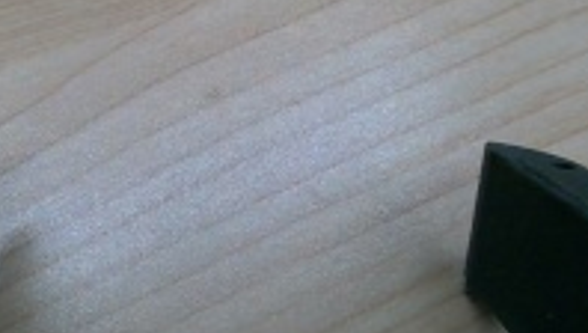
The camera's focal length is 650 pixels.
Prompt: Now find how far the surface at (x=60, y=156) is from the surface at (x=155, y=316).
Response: roughly 0.033 metres

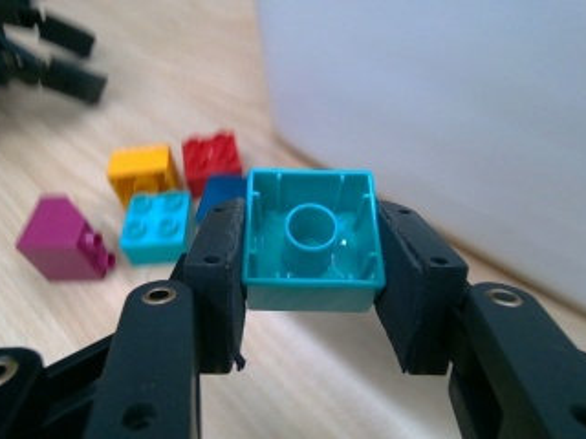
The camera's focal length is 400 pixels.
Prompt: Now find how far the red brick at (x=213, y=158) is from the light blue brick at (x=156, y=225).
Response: roughly 0.052 metres

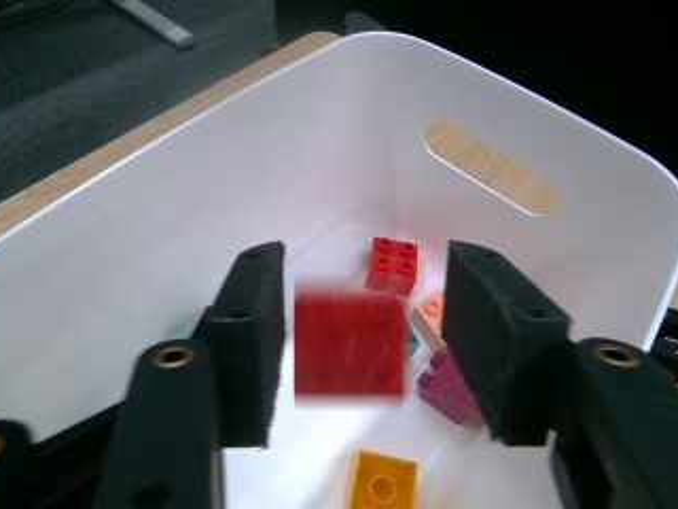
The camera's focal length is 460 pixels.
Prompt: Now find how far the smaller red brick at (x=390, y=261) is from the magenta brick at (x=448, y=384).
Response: roughly 0.088 metres

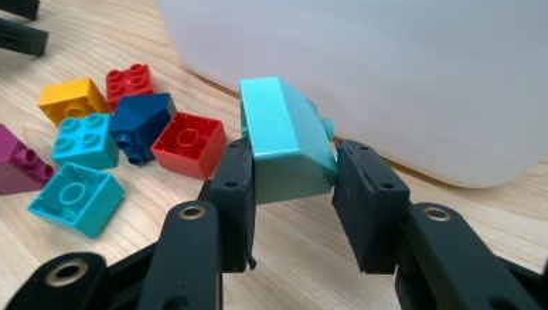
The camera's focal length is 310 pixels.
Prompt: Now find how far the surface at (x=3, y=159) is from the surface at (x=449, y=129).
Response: roughly 0.227 metres

